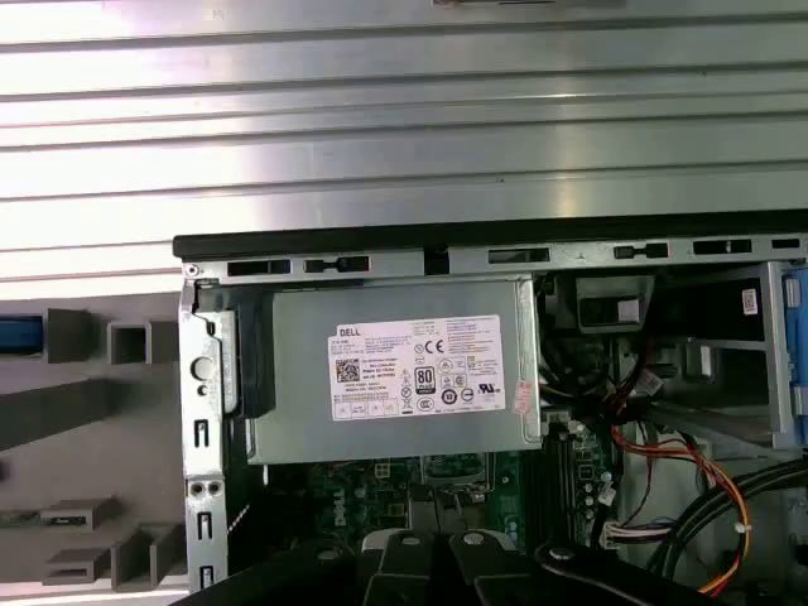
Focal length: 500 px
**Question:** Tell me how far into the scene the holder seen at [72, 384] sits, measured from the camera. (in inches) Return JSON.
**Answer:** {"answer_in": 13.2}

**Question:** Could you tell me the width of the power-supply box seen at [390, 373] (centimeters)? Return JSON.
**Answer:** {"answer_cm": 7.6}

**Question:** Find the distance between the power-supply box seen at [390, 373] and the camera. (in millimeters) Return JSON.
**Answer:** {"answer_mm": 222}

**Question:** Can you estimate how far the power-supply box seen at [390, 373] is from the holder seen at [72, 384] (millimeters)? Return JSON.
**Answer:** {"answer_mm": 248}

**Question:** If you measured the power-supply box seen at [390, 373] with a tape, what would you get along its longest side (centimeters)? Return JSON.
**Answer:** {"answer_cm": 11.7}

